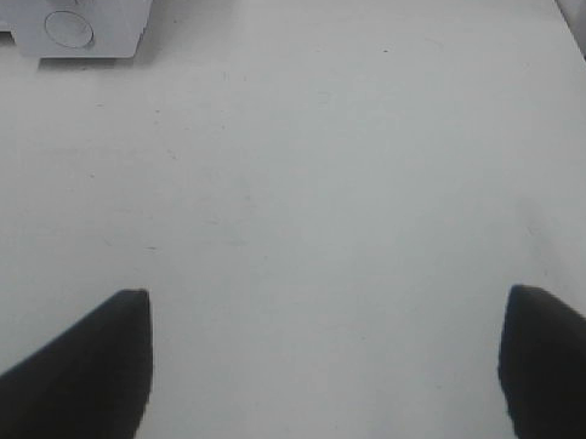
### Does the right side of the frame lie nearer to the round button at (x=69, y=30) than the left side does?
no

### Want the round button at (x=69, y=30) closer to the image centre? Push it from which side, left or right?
left

